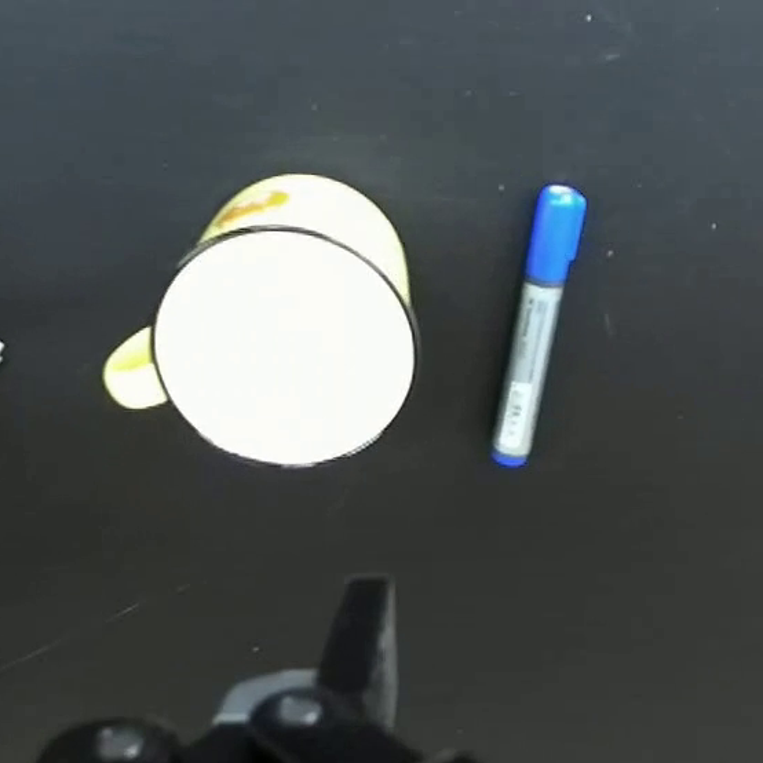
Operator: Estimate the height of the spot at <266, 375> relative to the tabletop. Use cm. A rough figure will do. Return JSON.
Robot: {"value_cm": 9}
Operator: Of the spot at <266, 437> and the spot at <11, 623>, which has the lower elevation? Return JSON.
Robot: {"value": "spot at <11, 623>"}
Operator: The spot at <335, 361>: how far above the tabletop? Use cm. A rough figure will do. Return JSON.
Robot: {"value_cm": 9}
